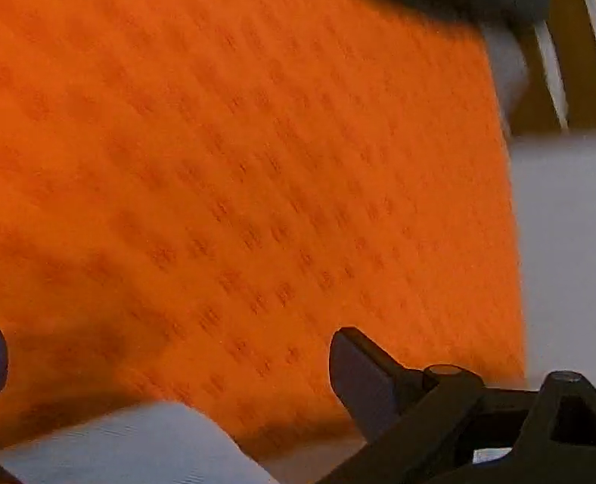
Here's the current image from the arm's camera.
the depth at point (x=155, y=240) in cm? 20.2 cm
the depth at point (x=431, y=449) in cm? 7.8 cm
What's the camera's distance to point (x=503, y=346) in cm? 41.9 cm
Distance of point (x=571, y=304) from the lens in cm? 163.5 cm
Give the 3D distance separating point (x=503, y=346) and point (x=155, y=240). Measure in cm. 31.7 cm
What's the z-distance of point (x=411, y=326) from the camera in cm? 32.0 cm
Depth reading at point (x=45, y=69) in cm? 17.2 cm
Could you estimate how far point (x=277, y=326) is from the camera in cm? 24.4 cm
